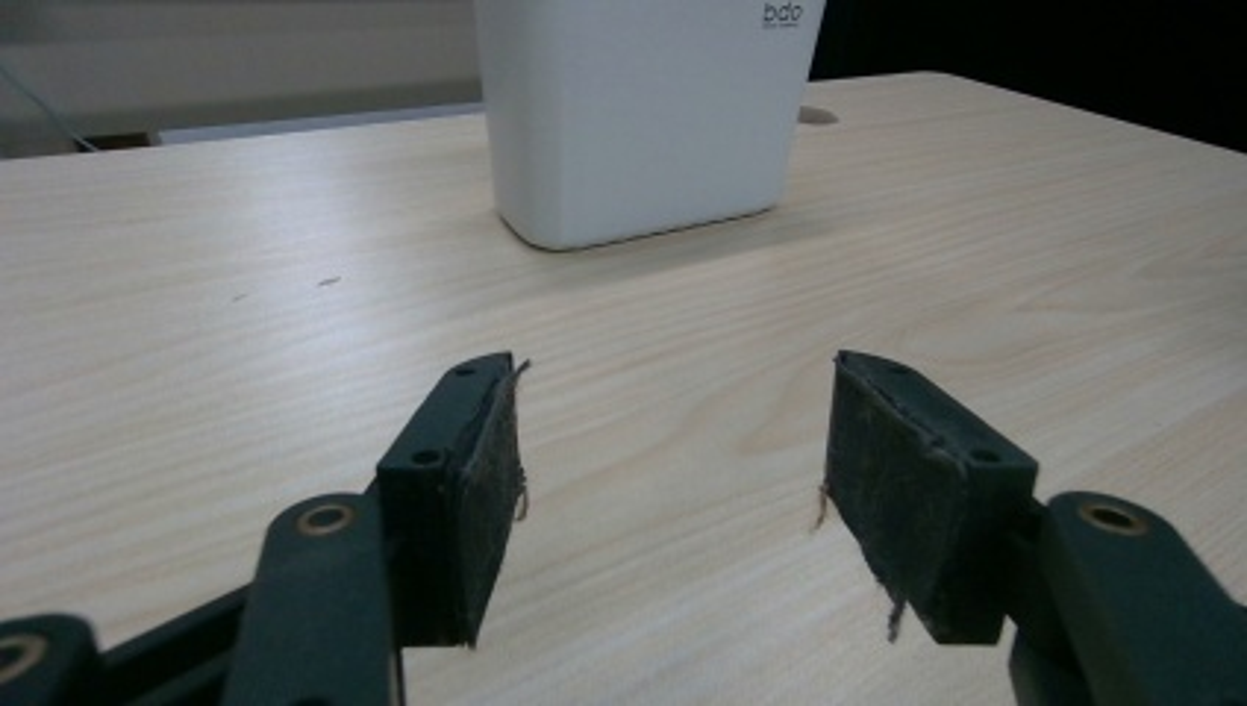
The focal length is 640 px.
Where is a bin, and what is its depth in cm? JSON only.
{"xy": [639, 110], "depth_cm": 25.9}
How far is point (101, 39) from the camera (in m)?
1.21
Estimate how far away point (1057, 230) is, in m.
0.34
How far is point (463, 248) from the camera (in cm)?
28.4
